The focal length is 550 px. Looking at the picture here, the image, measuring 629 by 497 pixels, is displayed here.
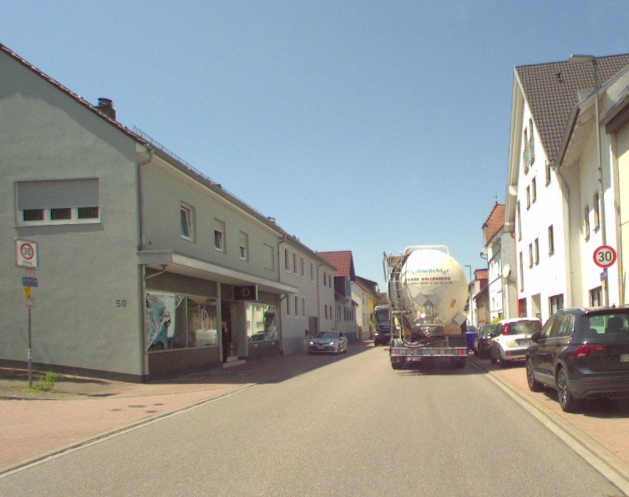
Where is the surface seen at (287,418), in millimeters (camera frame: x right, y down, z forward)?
(-385, 2751, 8868)

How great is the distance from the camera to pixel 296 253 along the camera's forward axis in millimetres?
36041

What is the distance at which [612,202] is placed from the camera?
1357 cm

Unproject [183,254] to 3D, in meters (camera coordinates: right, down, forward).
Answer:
(-4.15, 0.30, 19.50)

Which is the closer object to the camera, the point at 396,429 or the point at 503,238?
the point at 396,429

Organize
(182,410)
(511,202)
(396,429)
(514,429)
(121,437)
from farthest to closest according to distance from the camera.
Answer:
(511,202) > (182,410) > (121,437) > (396,429) > (514,429)

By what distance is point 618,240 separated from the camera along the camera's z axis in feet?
43.4

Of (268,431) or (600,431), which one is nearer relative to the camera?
(600,431)

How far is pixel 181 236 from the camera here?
1978 centimetres

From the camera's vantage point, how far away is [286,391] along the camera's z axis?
1329 centimetres

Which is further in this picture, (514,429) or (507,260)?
(507,260)

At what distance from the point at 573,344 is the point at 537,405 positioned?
1664 mm

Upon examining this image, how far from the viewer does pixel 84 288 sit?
16.8 meters

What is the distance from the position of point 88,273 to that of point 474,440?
13340 mm

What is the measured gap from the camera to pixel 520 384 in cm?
1152

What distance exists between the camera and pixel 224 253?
76.8 feet

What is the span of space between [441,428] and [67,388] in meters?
10.4

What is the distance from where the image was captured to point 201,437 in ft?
25.8

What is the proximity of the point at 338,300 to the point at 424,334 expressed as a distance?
35.1 meters

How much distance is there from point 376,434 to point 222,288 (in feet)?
53.8

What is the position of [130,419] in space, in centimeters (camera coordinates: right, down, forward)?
(-310, 298, 997)

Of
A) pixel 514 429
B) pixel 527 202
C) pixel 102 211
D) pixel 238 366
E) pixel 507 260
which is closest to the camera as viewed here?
pixel 514 429

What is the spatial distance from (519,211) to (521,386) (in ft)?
65.3
